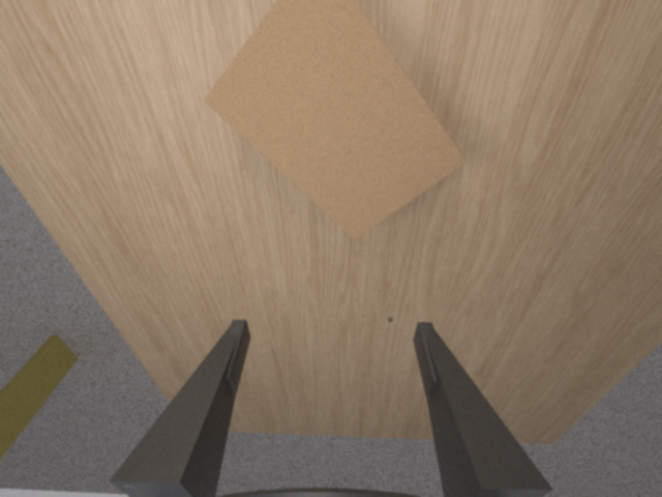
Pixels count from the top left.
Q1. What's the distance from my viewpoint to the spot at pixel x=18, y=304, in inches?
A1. 62.9 inches.

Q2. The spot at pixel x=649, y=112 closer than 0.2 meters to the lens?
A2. No.

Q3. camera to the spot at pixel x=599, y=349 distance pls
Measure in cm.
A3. 62.4 centimeters.

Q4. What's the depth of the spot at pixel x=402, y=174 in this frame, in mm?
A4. 330 millimeters.

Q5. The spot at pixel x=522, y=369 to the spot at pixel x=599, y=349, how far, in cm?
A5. 14.7 centimeters.

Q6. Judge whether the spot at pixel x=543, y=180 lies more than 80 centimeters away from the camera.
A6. No.

